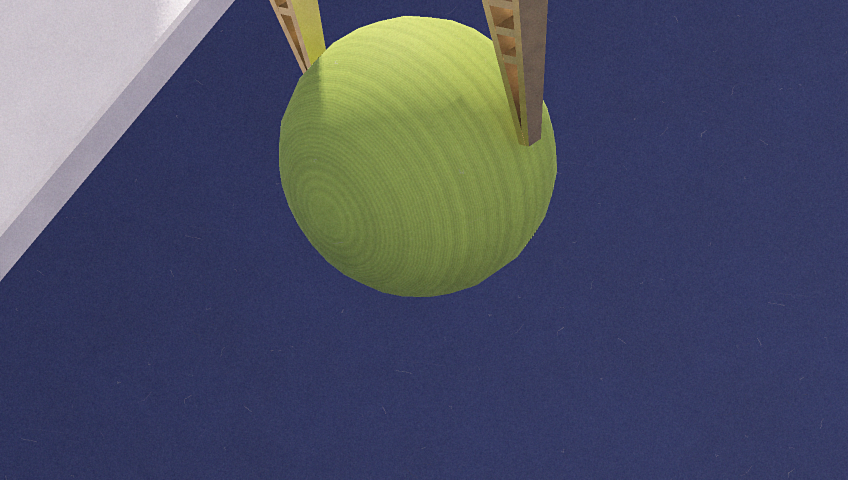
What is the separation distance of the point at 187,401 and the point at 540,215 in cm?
95.0

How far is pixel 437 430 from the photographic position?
157.7 centimetres

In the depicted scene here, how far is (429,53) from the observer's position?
0.655m

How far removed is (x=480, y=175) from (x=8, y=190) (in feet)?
1.075

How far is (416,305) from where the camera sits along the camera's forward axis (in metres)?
1.618

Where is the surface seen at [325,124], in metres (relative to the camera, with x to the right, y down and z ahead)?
(-0.028, -0.033, 0.655)

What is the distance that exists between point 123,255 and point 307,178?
100.1 centimetres

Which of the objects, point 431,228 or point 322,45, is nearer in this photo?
point 431,228

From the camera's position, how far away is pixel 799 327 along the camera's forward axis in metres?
1.595

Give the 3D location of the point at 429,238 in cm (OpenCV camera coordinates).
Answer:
(0.2, 0.0, 65.3)

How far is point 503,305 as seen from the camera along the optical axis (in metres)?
1.614

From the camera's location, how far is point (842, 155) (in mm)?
1649

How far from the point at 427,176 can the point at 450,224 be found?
0.052ft

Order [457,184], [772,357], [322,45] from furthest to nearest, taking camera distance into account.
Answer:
[772,357] → [322,45] → [457,184]

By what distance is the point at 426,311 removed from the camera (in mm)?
1615

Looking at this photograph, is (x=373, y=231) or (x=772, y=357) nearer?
(x=373, y=231)

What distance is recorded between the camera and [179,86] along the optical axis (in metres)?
1.704

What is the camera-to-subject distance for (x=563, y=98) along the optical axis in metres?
1.681

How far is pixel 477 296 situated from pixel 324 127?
3.176 feet

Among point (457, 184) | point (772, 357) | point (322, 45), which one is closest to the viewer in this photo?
point (457, 184)

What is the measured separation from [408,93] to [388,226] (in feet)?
0.125

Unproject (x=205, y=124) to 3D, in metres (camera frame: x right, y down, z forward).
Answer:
(-0.160, -0.084, 1.689)
